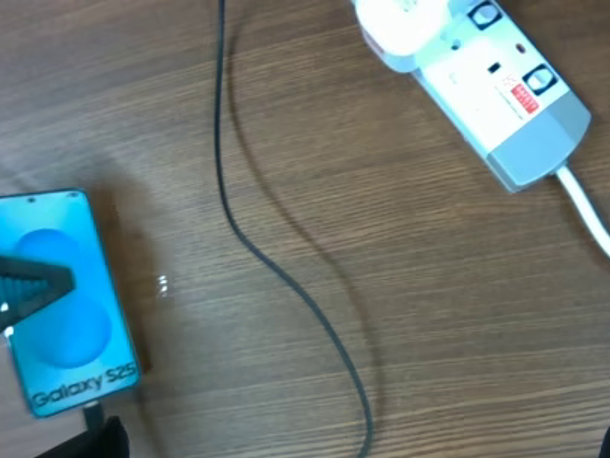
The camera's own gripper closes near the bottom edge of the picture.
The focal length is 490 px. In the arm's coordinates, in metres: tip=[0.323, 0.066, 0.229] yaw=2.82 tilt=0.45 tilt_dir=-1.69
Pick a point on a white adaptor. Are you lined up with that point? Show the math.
White adaptor: pixel (455, 42)
Going straight down, the gripper lands at: (399, 326)
Gap right in the picture ≈ 0.035 m
Gap up in the picture ≈ 0.179 m
Picture right, in the arm's axes = (cos(yaw), sin(yaw)) = (cos(2.82), sin(2.82)) = (-0.949, 0.316)
Picture up, in the arm's axes = (-sin(yaw), cos(yaw)) = (-0.316, -0.949)
Move = gap right × picture right + gap up × picture up = 0.035 × (-0.949, 0.316) + 0.179 × (-0.316, -0.949) = (-0.090, -0.159) m
New position = tip + move = (0.323, 0.066) + (-0.090, -0.159) = (0.233, -0.093) m
Length of the move = √((-0.090)² + (-0.159)²) = 0.183 m
Lined up (within 0.02 m)? 0.183 ≥ 0.02, so no
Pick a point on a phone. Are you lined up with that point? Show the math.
Phone: pixel (71, 344)
Going straight down, the gripper lands at: (399, 326)
Gap right in the picture ≈ -0.219 m
Gap up in the picture ≈ -0.012 m
Picture right, in the arm's axes = (cos(yaw), sin(yaw)) = (cos(2.82), sin(2.82)) = (-0.949, 0.316)
Picture up, in the arm's axes = (-sin(yaw), cos(yaw)) = (-0.316, -0.949)
Move = gap right × picture right + gap up × picture up = -0.219 × (-0.949, 0.316) + (-0.012) × (-0.316, -0.949) = (0.212, -0.058) m
New position = tip + move = (0.323, 0.066) + (0.212, -0.058) = (0.535, 0.008) m
Length of the move = √(0.212² + (-0.058)²) = 0.220 m
Lined up (within 0.02 m)? 0.220 ≥ 0.02, so no
